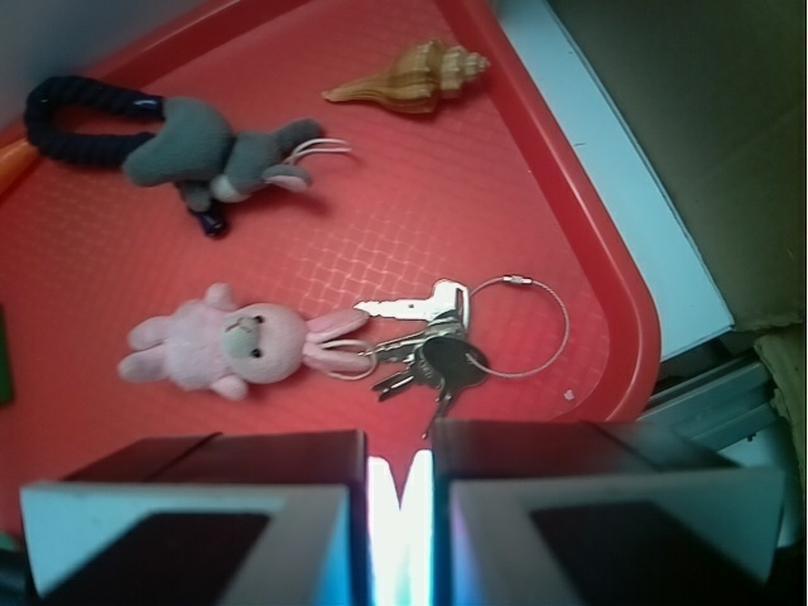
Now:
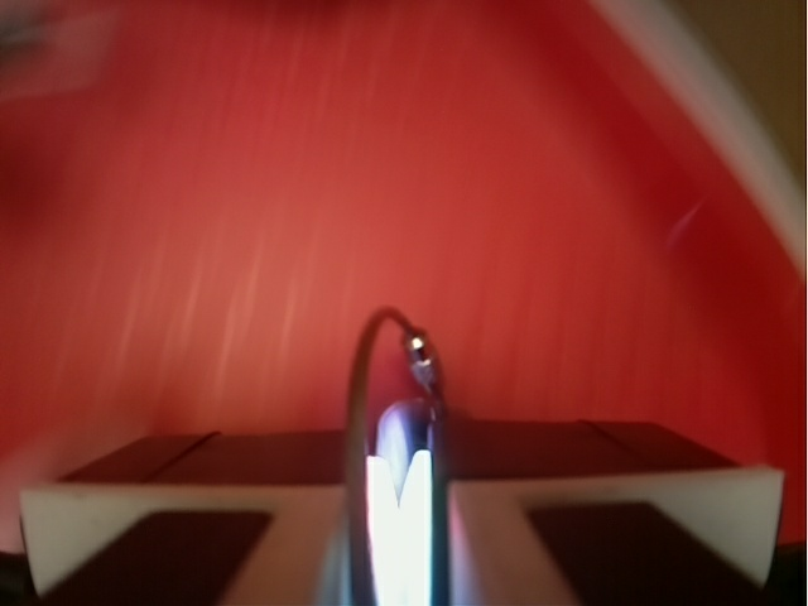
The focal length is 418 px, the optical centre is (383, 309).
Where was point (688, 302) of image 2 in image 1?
[578, 257]
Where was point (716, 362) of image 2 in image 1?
[588, 286]
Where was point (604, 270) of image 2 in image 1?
[536, 240]
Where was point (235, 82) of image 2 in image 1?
[390, 154]
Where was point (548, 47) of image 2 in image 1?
[526, 138]
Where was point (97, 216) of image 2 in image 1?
[338, 207]
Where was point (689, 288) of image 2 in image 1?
[578, 251]
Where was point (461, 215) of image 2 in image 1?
[476, 213]
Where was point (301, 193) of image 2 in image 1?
[412, 202]
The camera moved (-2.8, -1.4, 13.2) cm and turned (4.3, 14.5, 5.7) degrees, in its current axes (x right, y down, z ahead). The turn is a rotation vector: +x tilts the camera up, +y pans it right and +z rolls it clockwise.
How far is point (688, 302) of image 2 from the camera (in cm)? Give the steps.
Match in image 1: (578, 257)
Lens distortion: too large to triangulate
Estimated depth ~ 8.8 cm
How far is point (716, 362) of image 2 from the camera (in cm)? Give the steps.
Match in image 1: (588, 286)
Lens distortion: too large to triangulate
Estimated depth ~ 8.7 cm
